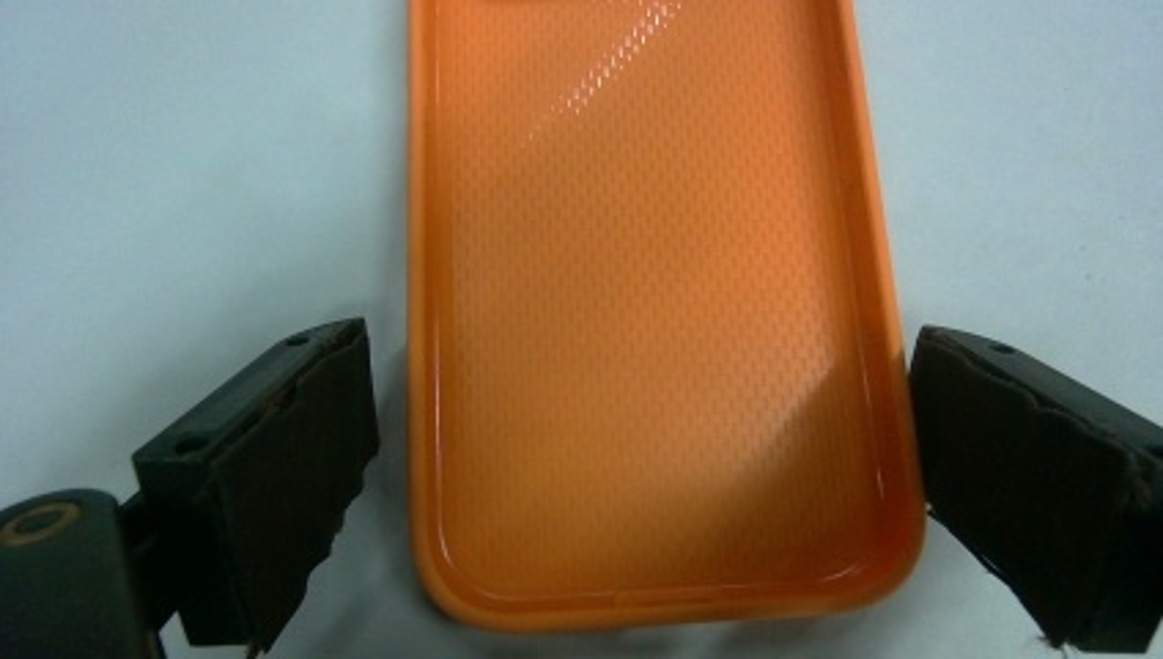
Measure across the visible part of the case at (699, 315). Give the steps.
Physical span ≈ 7.8 cm
Edge pixels: (410, 315), (898, 315)
Span in pixels = 898 − 410 = 488 px
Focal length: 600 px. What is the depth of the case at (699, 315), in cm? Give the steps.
Depth = focal length × physical span / span in pixels = 600 × 7.8 / 488 = 9.6 cm
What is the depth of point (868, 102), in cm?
10.4
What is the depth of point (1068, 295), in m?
0.103
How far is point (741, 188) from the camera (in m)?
0.105
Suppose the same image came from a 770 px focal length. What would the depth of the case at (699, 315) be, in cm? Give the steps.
Depth = focal length × physical span / span in pixels = 770 × 7.8 / 488 = 12.3 cm
